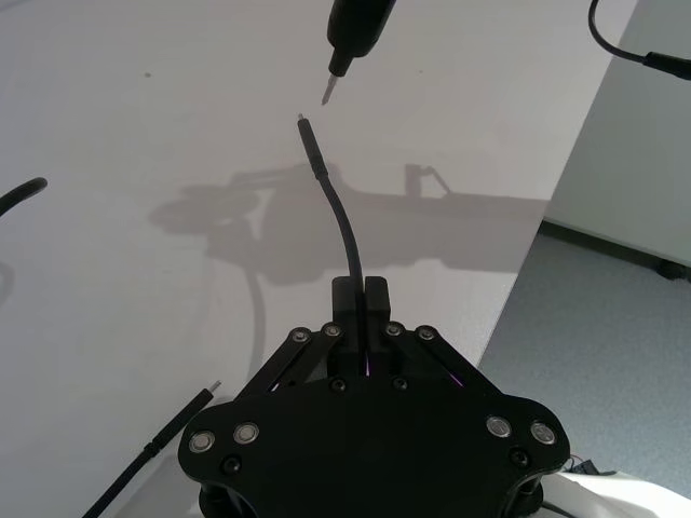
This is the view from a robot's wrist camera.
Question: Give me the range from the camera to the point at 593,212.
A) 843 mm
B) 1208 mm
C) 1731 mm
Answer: B) 1208 mm

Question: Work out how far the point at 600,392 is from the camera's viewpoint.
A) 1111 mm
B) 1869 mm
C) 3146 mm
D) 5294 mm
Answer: A) 1111 mm

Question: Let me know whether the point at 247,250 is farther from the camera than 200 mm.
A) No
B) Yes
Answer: B) Yes

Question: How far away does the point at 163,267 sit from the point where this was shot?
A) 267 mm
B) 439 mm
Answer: A) 267 mm

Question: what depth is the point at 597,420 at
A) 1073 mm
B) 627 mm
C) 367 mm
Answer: A) 1073 mm

